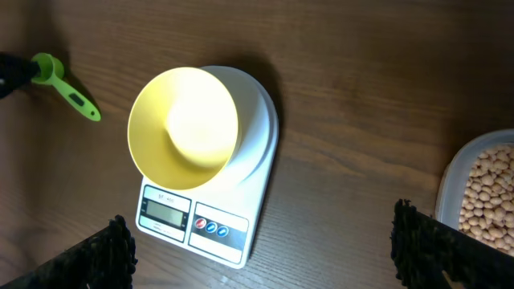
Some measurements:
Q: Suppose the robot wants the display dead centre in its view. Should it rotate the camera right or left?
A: left
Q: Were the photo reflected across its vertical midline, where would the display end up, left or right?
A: right
